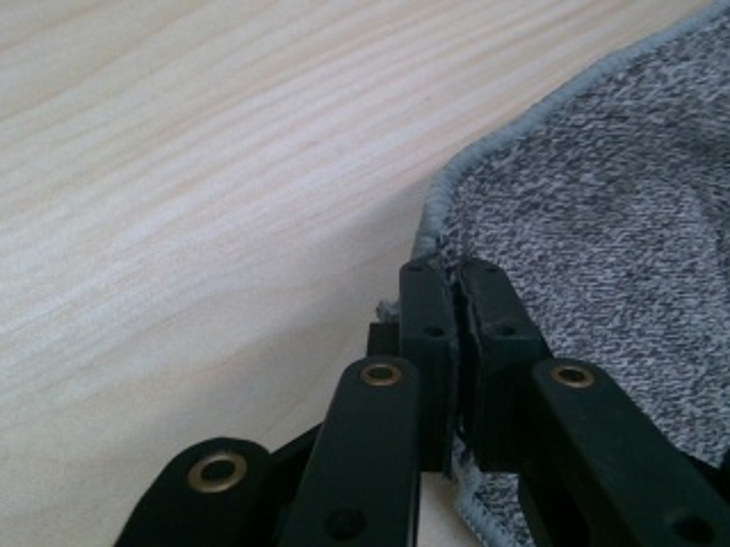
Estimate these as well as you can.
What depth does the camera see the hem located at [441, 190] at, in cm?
approx. 11.8 centimeters
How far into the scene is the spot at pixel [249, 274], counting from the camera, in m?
approx. 0.146 meters
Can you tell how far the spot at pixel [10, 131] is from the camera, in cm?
approx. 15.3 centimeters
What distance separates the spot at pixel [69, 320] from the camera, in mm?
approx. 136 millimeters
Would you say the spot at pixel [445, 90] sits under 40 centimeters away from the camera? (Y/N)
Y
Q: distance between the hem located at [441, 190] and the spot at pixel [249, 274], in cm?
approx. 6.2 centimeters
